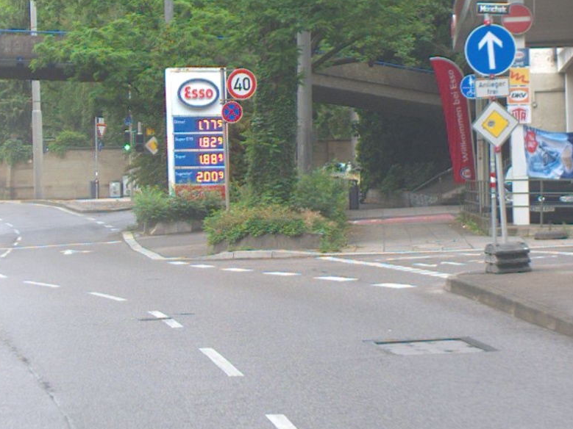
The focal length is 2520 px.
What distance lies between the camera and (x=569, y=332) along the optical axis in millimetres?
22279

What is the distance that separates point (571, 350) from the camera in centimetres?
2080

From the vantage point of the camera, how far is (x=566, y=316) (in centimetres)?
2337

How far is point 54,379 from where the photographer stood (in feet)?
63.0

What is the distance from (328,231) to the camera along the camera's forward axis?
149ft

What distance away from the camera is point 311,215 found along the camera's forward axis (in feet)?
151

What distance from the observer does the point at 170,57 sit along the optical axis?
75530 millimetres
